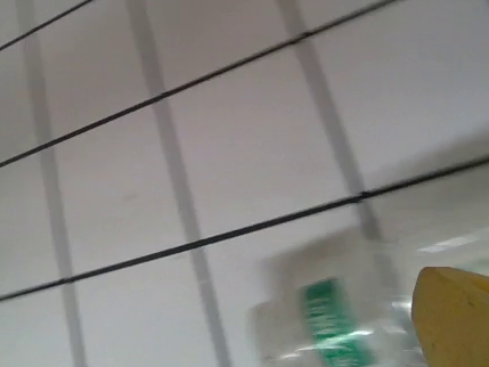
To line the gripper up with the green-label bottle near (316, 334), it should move 6 centimeters to the right and 10 centimeters down.
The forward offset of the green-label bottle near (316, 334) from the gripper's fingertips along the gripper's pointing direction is 7 centimeters.
